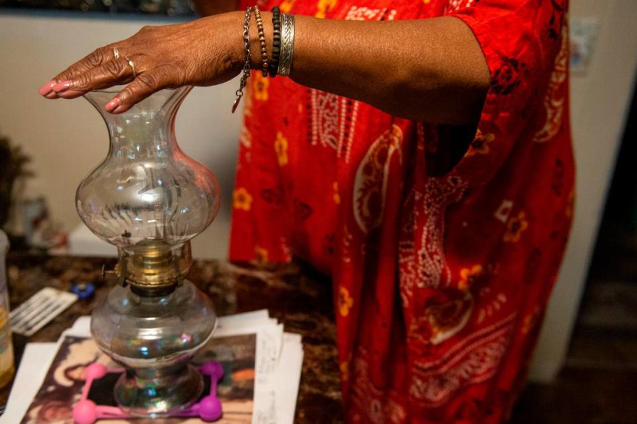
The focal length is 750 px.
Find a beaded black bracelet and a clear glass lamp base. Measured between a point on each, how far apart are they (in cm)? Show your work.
Beaded black bracelet: pixel (275, 42), depth: about 66.5 cm
Clear glass lamp base: pixel (154, 345), depth: about 70.1 cm
Offset across the image: about 29.8 cm
Depth offset = 70.1 - 66.5 = 3.6 cm
Distance = sqrt(offset across the image^2 + depth offset^2) = sqrt(29.8^2 + 3.6^2) = 30.0 cm
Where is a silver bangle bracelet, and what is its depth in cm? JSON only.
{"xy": [286, 44], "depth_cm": 67.0}
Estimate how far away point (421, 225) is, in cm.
86.3
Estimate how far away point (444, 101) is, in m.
0.70
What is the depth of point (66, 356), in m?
0.80
